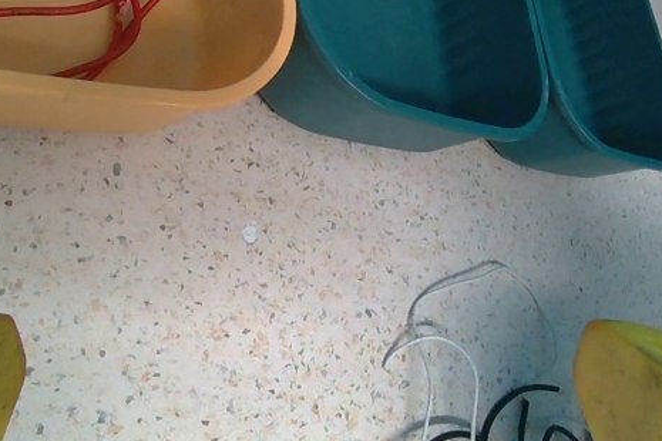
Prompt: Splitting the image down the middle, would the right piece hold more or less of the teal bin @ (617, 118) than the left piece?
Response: more

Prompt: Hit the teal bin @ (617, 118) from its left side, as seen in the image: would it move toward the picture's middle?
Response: no

